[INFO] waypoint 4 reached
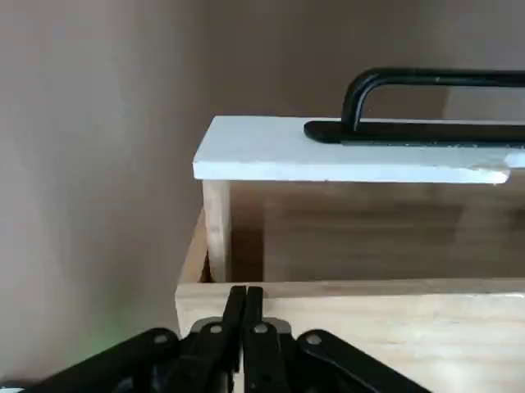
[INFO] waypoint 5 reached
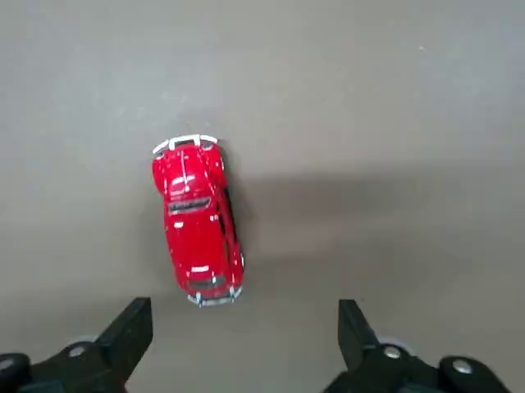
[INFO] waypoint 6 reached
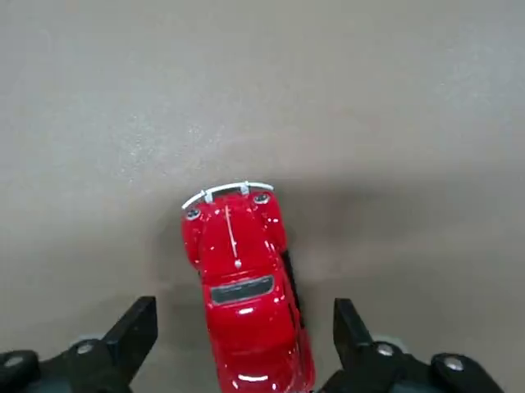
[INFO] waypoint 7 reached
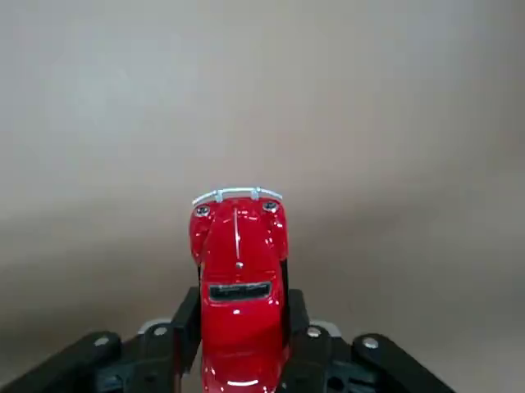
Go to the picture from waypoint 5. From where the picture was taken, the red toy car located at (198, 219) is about 19.5 cm away.
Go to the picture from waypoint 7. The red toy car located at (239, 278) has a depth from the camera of 12.2 cm.
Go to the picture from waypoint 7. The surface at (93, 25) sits 34.0 cm from the camera.
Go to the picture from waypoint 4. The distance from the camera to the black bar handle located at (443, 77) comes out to 15.0 cm.
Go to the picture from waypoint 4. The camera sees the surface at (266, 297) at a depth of 16.0 cm.
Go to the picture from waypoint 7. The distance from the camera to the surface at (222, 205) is 14.0 cm.
